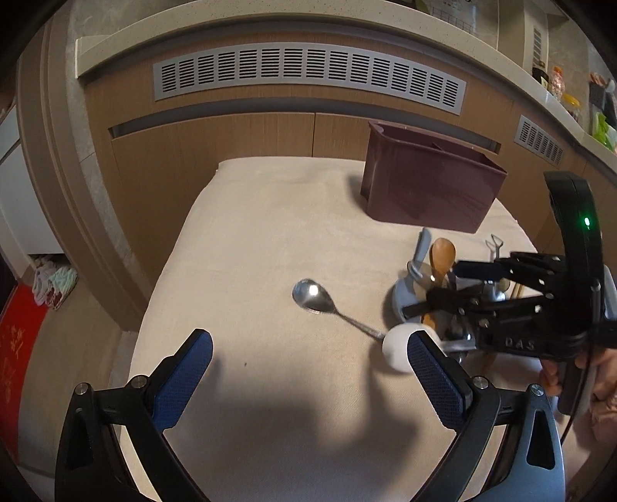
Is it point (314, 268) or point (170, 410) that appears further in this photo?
point (314, 268)

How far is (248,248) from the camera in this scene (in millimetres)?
231

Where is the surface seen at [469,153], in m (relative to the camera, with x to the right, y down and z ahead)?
(0.232, -0.156, 0.261)

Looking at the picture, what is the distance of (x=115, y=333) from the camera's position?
595mm

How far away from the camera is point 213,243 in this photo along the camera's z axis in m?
0.234

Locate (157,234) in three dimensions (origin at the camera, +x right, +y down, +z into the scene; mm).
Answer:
(-382, -68, 511)

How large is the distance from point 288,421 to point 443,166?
0.271 metres

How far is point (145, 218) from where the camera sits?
1.558 ft

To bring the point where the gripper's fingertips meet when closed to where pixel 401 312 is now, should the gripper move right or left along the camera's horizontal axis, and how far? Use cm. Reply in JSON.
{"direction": "right", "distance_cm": 7.2}

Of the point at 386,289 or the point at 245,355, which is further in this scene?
the point at 386,289

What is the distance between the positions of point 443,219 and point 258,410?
0.288m

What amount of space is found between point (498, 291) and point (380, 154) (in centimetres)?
19.6

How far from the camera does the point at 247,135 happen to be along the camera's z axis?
14.79 inches

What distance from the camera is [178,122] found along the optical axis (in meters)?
0.337

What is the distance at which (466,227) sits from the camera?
0.893ft

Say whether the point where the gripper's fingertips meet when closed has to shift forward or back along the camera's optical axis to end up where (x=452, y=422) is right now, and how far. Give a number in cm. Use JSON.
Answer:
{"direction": "back", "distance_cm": 7.3}

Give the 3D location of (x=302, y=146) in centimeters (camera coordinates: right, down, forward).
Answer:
(-1.2, -20.9, 40.0)

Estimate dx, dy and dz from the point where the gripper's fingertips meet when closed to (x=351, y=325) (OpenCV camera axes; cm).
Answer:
(3.3, 1.5, 4.7)

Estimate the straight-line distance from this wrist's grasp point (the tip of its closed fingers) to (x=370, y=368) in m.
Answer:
0.063

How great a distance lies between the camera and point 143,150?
0.360m

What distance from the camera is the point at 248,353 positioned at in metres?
0.155

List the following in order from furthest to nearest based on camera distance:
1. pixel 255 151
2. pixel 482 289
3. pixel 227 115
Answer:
pixel 255 151 > pixel 227 115 > pixel 482 289

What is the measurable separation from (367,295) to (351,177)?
0.731 ft

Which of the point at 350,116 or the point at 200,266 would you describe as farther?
the point at 350,116

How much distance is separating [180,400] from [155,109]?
1.559ft

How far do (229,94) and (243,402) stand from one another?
0.429m

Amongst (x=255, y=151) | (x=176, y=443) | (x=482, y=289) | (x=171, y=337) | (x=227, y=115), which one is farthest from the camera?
(x=255, y=151)
